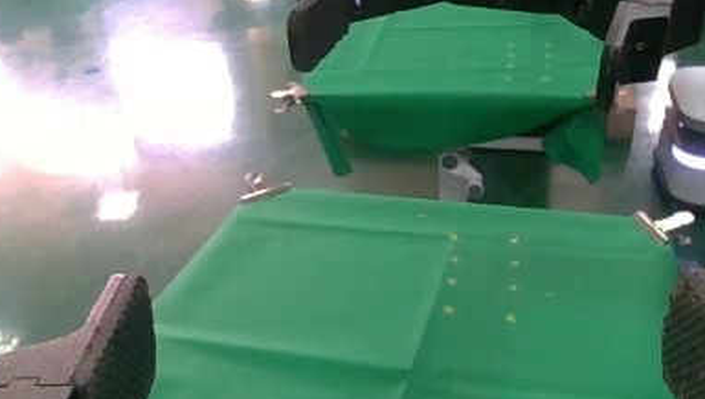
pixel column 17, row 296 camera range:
195 cm
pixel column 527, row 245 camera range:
101 cm
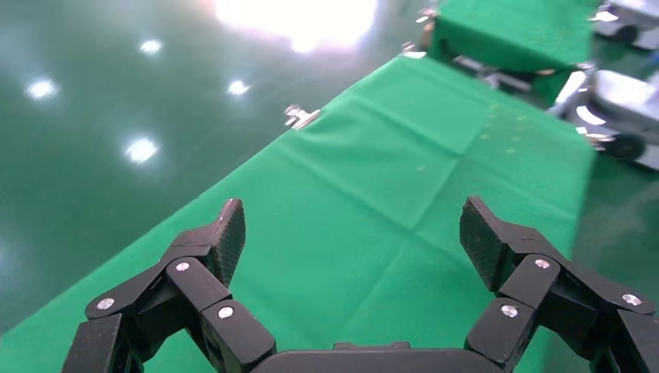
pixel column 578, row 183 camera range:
77 cm
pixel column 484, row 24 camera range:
127 cm
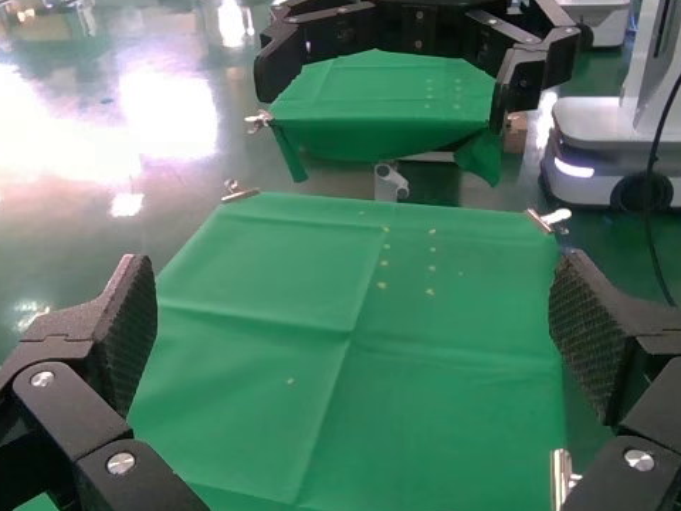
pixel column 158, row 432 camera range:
69 cm
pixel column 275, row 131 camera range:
151 cm
